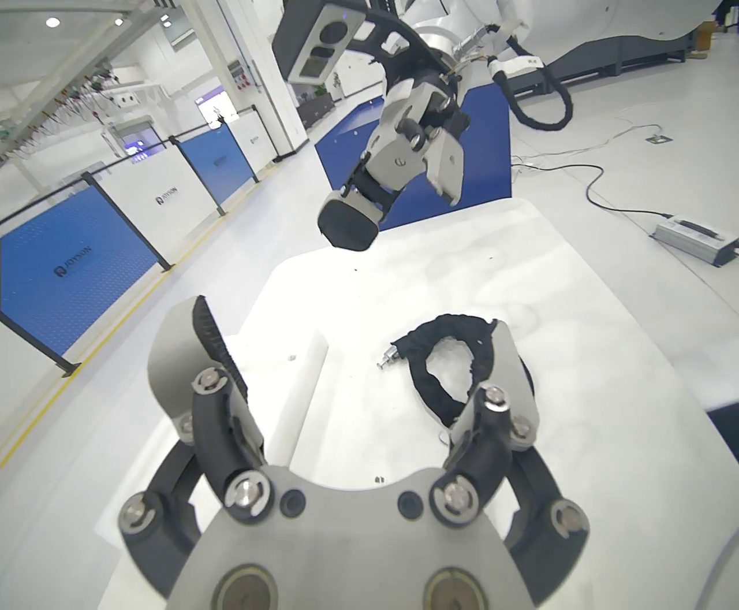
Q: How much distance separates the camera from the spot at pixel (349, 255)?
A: The estimated depth of the spot at pixel (349, 255) from the camera is 62.6 centimetres.
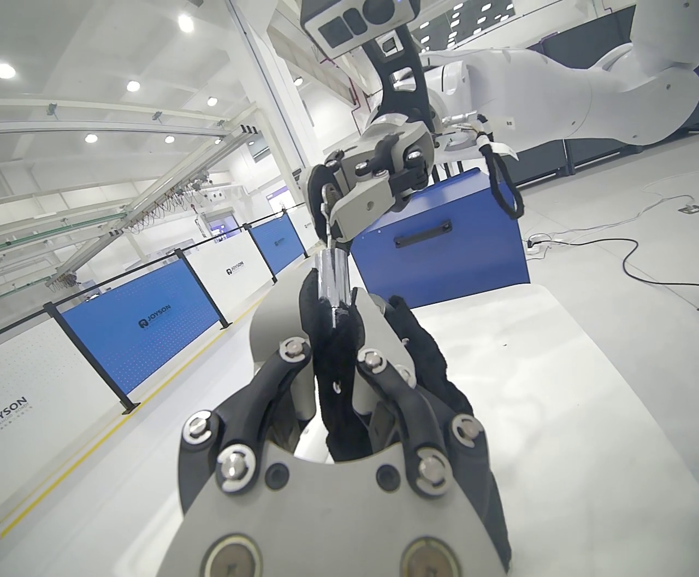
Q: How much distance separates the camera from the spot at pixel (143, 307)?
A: The estimated depth of the spot at pixel (143, 307) from the camera is 277.5 centimetres.
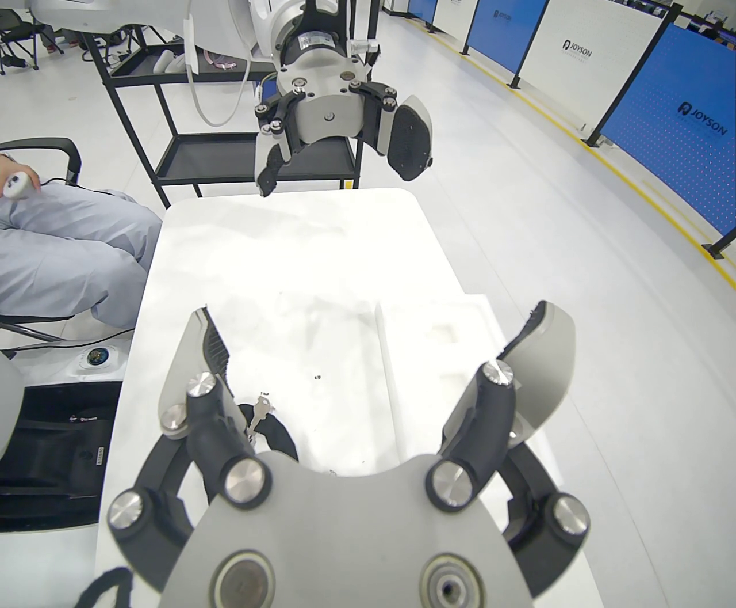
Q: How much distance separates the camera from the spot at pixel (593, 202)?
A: The estimated depth of the spot at pixel (593, 202) from the camera is 208.1 centimetres.
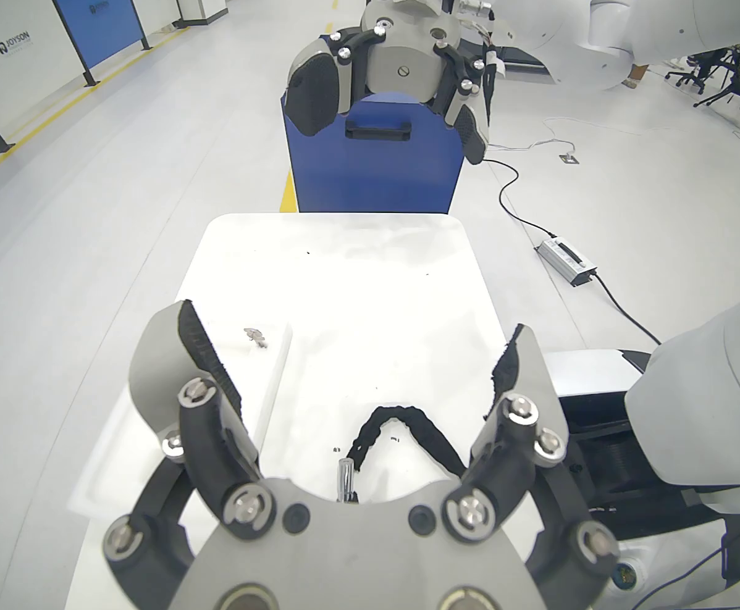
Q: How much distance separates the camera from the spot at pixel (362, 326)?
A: The estimated depth of the spot at pixel (362, 326) from the camera is 52.0 centimetres.
